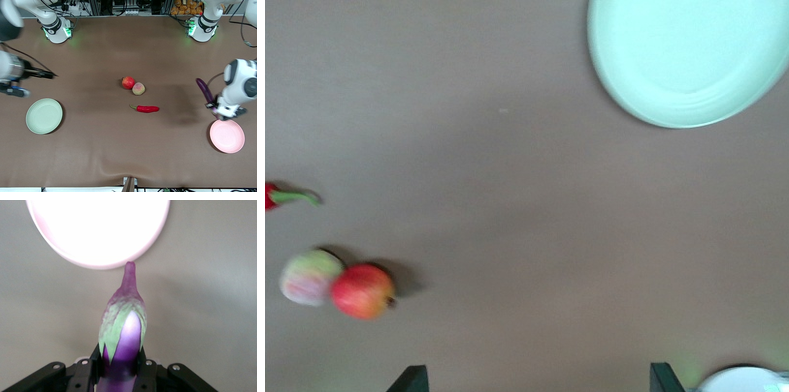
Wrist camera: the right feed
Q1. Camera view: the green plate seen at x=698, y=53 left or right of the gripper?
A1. right

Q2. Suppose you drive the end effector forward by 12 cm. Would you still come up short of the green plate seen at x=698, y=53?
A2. Yes.

